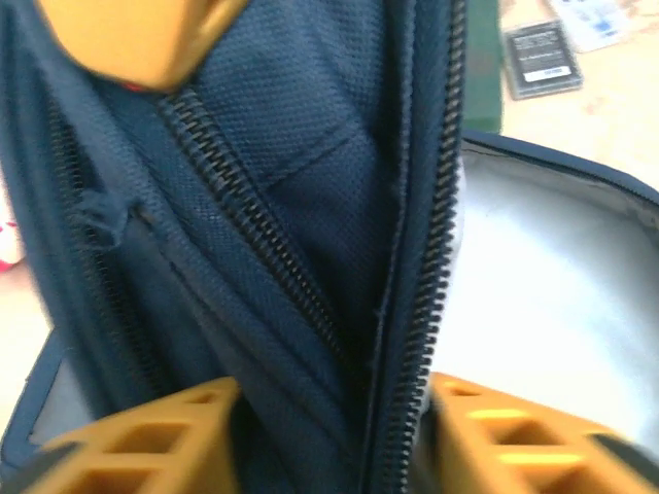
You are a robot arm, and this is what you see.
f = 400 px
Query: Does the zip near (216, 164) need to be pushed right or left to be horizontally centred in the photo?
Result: Right.
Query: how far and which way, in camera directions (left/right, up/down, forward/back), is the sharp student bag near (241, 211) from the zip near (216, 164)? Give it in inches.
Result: Right 0.1 in, down 0.3 in, forward 0.1 in.
